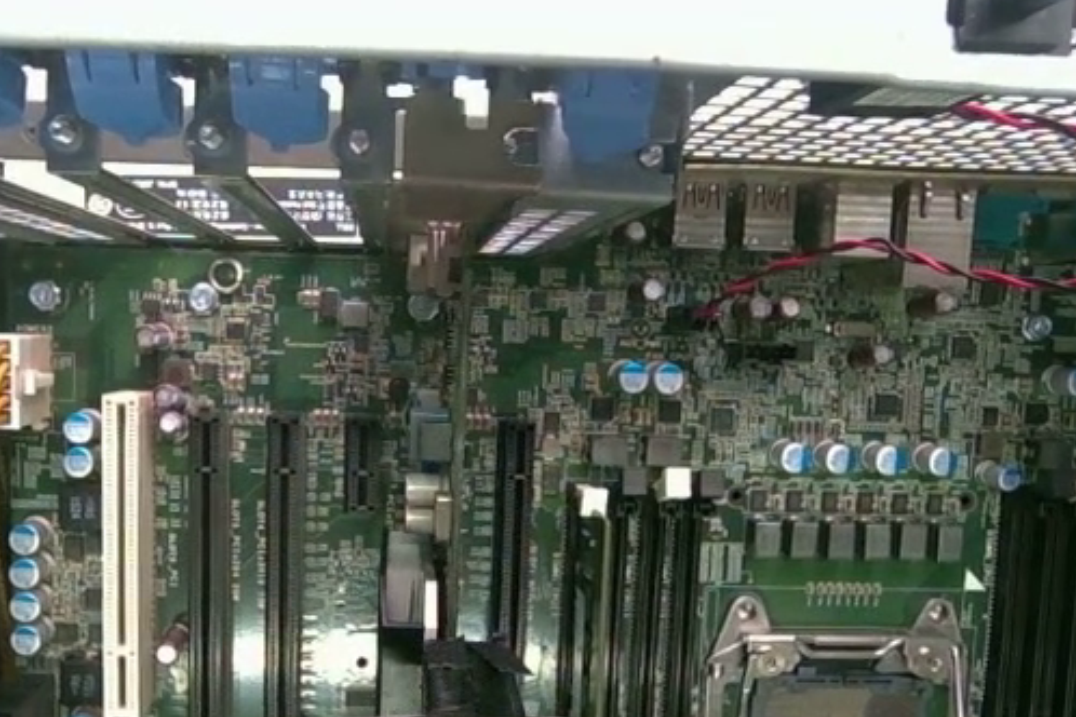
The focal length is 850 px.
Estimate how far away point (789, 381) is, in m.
0.233
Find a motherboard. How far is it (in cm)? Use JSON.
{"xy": [711, 510], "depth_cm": 22.5}
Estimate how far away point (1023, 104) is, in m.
0.129
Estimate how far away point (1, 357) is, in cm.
20.1
